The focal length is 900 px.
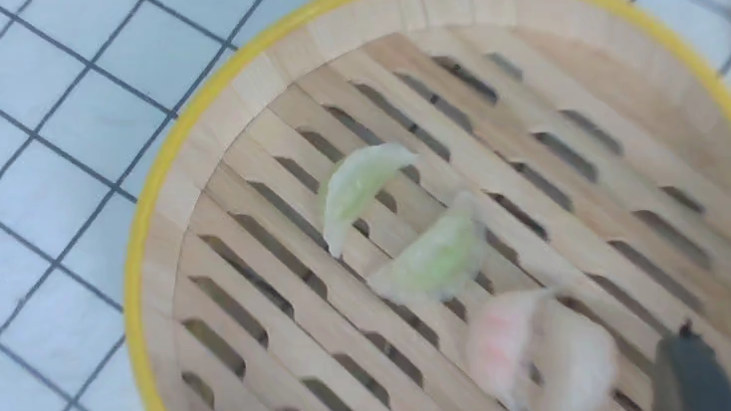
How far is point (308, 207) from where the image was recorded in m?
0.331

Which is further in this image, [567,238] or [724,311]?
[567,238]

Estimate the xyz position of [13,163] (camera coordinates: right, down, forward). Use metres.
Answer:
(-0.151, -0.018, 0.402)

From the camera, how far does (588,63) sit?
30.8 cm

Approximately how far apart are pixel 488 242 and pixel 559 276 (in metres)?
0.028

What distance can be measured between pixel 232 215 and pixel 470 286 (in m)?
0.094

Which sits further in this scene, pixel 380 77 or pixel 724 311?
pixel 380 77

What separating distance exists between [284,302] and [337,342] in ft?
0.087

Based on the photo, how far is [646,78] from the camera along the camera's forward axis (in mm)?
297

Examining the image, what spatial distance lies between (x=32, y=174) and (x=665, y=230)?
0.264m

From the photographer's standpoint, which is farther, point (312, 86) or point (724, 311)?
point (312, 86)

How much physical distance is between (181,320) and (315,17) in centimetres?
11.7

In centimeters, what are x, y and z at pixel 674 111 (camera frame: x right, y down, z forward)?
(10.3, -3.1, 29.5)

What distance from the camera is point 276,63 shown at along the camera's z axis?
1.047 ft

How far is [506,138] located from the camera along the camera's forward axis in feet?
1.044

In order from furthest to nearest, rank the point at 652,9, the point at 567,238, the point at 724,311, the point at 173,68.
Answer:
the point at 173,68 → the point at 652,9 → the point at 567,238 → the point at 724,311

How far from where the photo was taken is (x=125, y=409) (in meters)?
0.362

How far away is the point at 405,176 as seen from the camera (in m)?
0.324

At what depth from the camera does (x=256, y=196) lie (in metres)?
0.337

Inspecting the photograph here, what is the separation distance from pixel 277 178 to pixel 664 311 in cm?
14.5

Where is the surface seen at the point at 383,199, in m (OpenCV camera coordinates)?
(0.007, -0.002, 0.325)

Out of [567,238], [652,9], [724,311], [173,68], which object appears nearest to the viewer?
[724,311]

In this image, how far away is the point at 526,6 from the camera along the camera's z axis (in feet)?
0.995
